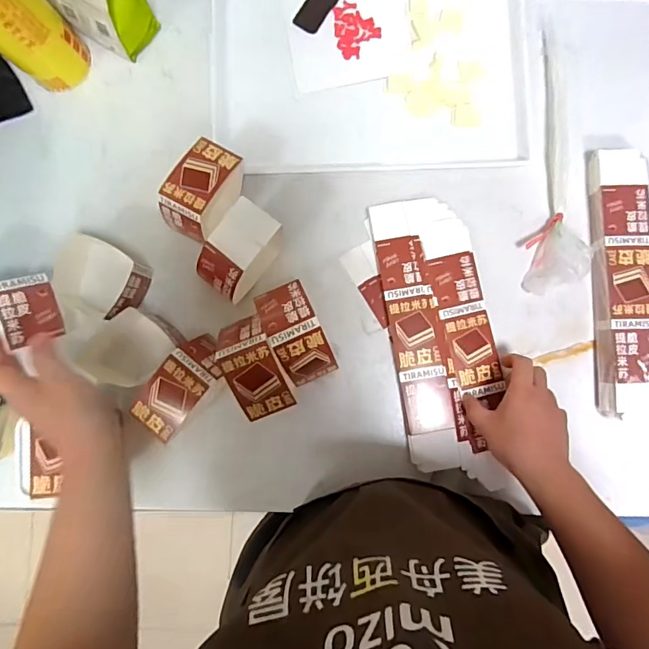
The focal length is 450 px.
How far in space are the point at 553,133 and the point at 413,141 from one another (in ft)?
0.62

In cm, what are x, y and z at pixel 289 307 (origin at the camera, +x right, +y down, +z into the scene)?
(-3.9, -2.1, 52.9)

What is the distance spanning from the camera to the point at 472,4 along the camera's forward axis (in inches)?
23.70

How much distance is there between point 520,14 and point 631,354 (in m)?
0.48

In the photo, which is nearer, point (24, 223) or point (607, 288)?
point (607, 288)

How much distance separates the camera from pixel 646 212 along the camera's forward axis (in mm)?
547

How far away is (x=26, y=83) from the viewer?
0.64m

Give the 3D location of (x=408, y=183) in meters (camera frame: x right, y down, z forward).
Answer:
(0.115, -0.193, 0.599)

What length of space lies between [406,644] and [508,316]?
429mm

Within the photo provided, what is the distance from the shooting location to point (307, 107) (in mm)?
607

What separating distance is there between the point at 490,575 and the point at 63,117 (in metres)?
0.74

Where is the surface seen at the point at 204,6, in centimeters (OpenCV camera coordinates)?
(-16.6, -44.5, 62.2)

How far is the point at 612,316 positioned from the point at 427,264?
241 mm

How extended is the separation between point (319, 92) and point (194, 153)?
0.637ft

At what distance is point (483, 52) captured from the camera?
0.60m

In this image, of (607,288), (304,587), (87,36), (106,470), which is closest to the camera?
(304,587)

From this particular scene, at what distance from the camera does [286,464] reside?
0.61 m

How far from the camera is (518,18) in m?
0.59

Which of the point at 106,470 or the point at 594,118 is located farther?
the point at 594,118

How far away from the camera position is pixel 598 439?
58.3cm

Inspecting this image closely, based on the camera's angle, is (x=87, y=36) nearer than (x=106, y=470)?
No

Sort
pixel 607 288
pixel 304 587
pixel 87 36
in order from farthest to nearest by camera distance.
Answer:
pixel 87 36 → pixel 607 288 → pixel 304 587

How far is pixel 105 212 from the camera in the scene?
0.64 meters
